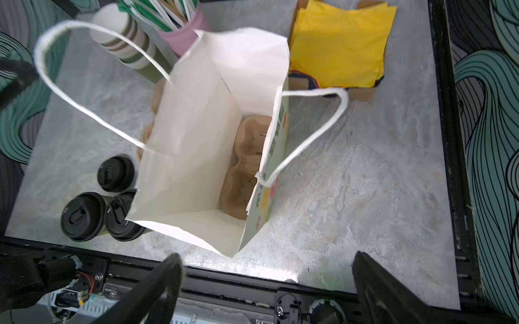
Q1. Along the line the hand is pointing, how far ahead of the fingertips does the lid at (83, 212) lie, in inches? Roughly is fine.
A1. 8

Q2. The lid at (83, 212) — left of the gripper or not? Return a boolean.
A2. True

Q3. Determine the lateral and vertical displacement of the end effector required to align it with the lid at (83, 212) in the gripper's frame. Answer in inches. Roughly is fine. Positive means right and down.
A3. [-14, 6]

